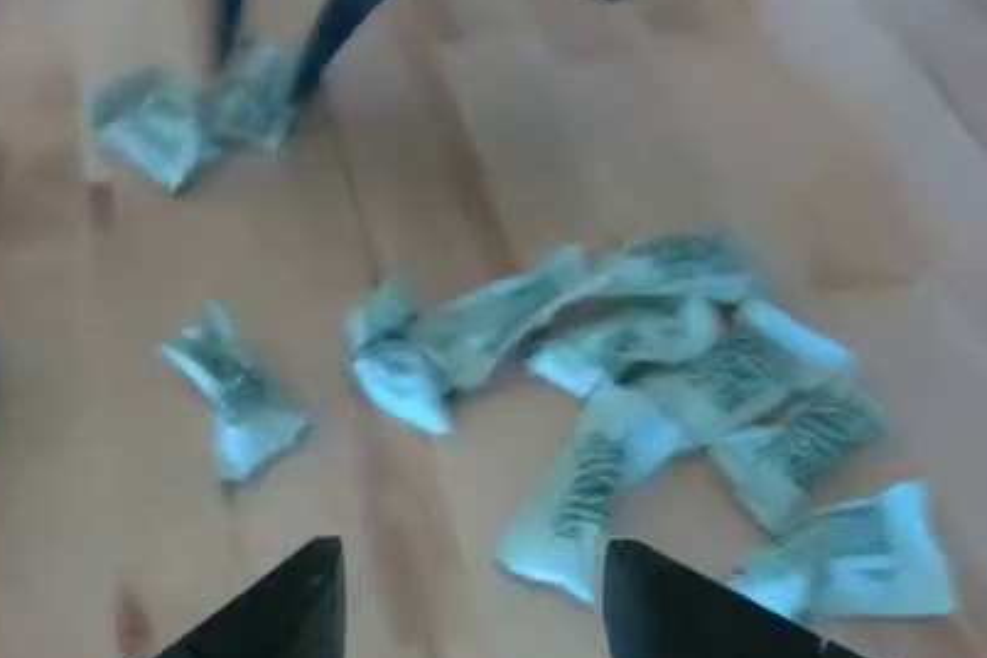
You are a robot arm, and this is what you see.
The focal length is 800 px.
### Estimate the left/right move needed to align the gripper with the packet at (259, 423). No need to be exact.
For the packet at (259, 423): 2 in left.

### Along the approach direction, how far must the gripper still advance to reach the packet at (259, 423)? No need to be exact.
The packet at (259, 423) is 4 in ahead.

